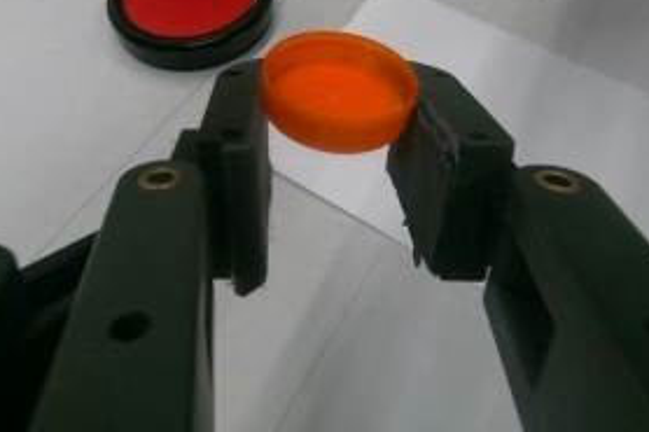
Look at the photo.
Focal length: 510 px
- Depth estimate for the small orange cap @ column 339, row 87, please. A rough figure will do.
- 0.08 m
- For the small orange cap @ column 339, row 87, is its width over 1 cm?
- yes
